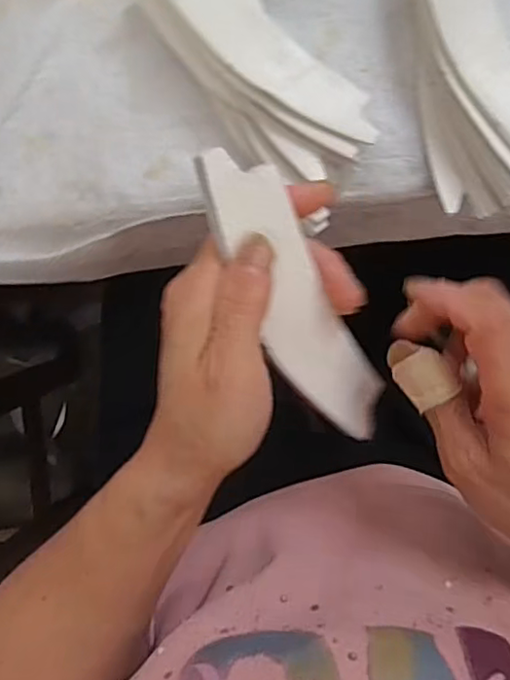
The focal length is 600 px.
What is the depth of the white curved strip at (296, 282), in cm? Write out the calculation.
Opposite edges: (216, 148), (359, 440)
True size ≈ 13.9 cm
Size in pixels = √((359 − 216)² + (440 − 148)²) = 325 px
Distance from the camera = focal length × true size / size in pixels = 600 × 13.9 / 325 = 25.7 cm
